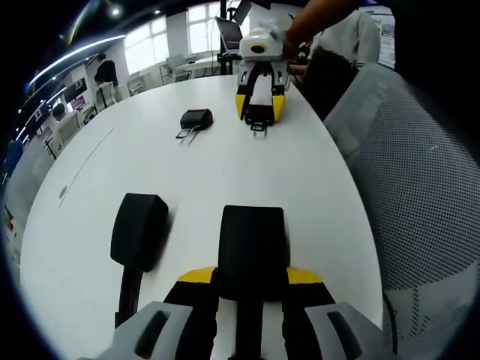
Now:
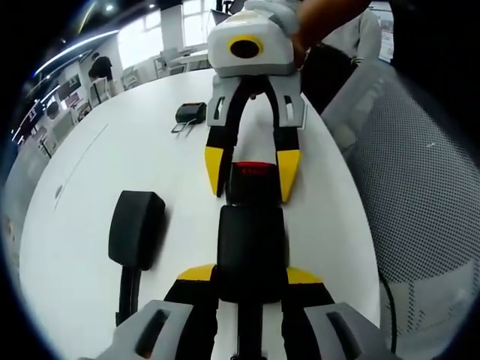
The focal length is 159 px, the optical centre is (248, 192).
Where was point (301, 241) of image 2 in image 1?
[303, 246]
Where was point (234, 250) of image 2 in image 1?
[235, 252]
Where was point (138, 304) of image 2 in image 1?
[138, 306]
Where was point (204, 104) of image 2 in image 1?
[208, 111]
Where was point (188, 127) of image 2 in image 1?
[192, 134]
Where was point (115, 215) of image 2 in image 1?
[118, 217]
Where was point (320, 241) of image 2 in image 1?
[322, 246]
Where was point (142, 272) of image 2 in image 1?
[144, 274]
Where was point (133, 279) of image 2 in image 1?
[134, 280]
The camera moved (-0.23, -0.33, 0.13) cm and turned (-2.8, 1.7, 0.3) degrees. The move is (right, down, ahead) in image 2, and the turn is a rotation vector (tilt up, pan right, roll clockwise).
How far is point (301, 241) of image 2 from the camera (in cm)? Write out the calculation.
Match in image 1: (303, 246)
Lens distortion: too large to triangulate
Depth ≈ 13.5 cm
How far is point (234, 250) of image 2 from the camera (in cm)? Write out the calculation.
Match in image 1: (235, 252)
Lens distortion: small
Without the rotation = (235, 252) rotated by (2.8, -1.7, -0.3) degrees = (231, 244)
Shift in y = 244 − 250 = -6 px, too small to triangulate
Depth ≈ 10.2 cm
